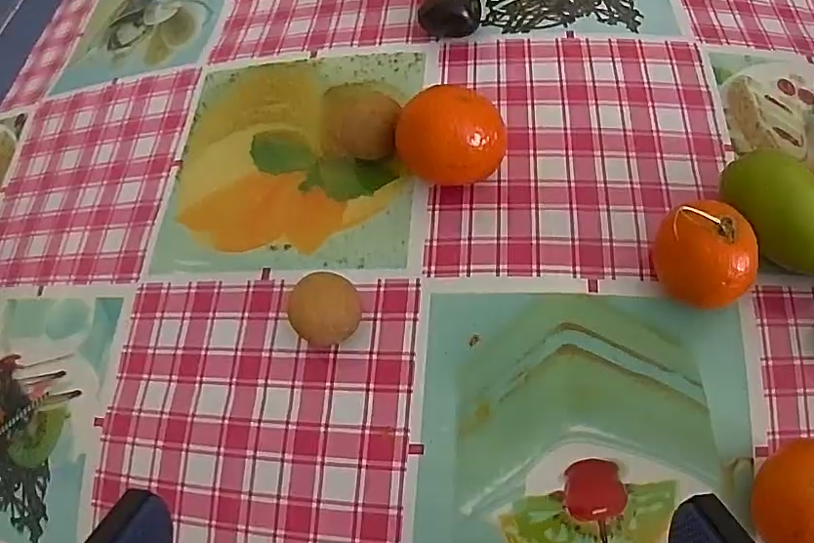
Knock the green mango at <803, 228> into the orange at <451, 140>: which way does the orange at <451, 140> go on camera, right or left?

left

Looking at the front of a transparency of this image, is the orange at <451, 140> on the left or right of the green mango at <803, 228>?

left

